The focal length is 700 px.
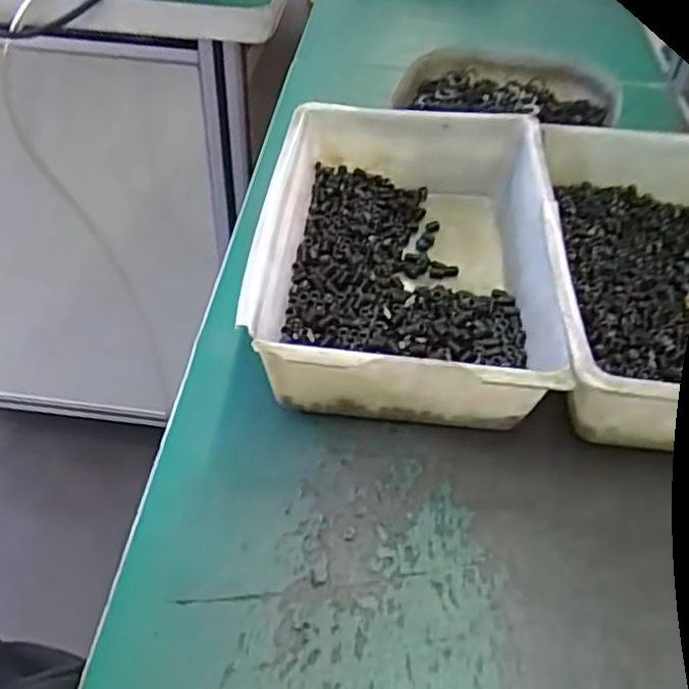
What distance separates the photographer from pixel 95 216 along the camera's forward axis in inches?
31.72

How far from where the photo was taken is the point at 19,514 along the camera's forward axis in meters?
1.06

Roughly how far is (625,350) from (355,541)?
150 millimetres

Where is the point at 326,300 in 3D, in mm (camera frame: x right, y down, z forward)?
(-9, -21, 336)

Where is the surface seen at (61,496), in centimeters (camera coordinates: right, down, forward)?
(-43.6, 23.5, 107.3)

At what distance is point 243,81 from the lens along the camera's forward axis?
2.140ft

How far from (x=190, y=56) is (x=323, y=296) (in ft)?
1.34

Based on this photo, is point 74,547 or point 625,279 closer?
point 625,279

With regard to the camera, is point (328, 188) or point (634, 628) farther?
point (328, 188)

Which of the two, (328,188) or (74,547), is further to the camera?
(74,547)

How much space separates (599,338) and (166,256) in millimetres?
647

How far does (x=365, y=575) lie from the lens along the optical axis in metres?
0.27

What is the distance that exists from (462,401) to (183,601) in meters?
0.14

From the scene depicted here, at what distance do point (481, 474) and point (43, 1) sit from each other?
1.892 ft

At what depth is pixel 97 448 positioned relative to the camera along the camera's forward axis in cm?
109.2

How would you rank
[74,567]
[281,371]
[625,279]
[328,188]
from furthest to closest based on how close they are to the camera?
[74,567]
[328,188]
[625,279]
[281,371]

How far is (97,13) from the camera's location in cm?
61.3

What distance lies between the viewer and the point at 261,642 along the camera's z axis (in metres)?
0.25

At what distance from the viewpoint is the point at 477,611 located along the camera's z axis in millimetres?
258

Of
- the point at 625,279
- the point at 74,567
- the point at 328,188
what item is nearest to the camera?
the point at 625,279

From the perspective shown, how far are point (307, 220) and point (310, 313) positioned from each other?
74 mm

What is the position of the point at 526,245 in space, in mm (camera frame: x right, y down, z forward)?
(93, -51, 354)

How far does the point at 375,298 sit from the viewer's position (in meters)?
0.34
